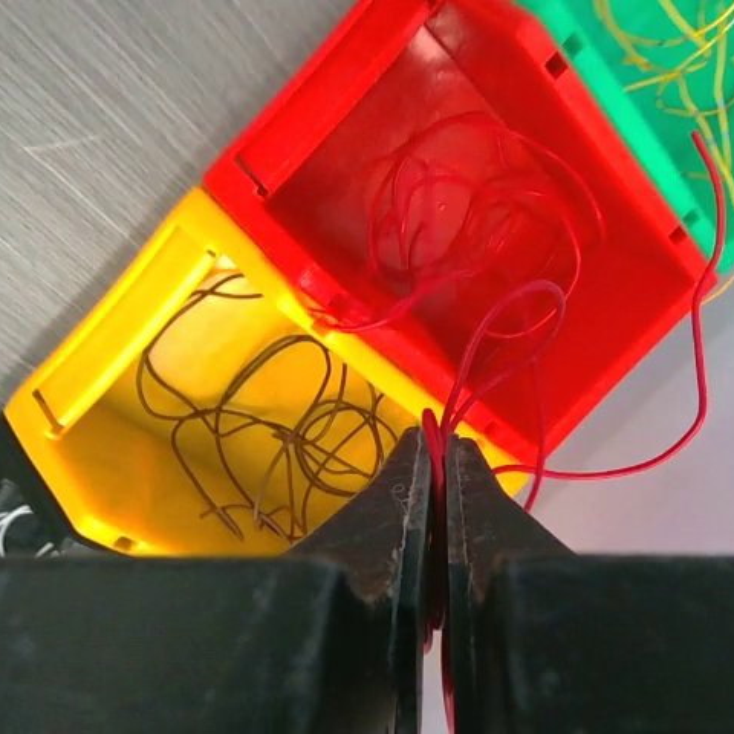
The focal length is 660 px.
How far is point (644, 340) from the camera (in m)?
0.293
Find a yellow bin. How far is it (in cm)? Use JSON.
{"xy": [207, 421], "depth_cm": 31.5}
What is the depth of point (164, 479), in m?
0.288
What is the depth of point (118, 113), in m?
0.259
